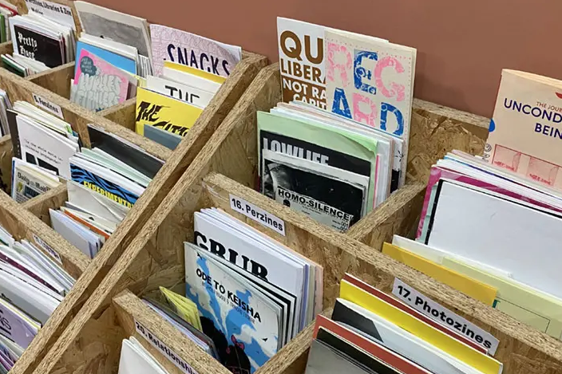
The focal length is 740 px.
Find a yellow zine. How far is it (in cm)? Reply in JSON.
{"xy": [421, 331], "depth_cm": 91.7}
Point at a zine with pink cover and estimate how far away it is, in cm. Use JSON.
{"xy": [370, 80], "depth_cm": 107.7}
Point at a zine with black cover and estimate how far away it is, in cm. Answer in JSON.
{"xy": [311, 152], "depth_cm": 113.1}
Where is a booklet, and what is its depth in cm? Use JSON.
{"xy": [234, 311], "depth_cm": 112.8}
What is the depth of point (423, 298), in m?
0.938
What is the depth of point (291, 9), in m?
1.164
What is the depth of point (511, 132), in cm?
98.0
